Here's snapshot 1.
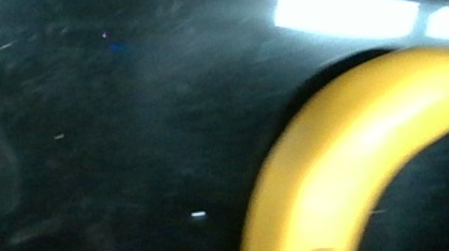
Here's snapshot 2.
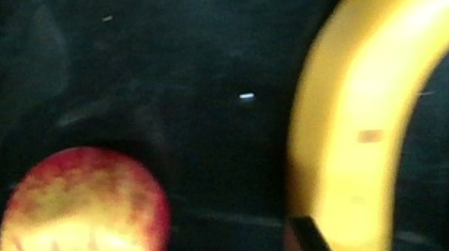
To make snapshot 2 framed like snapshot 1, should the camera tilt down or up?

up

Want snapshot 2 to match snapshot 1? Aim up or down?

up

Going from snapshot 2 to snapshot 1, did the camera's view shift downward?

no

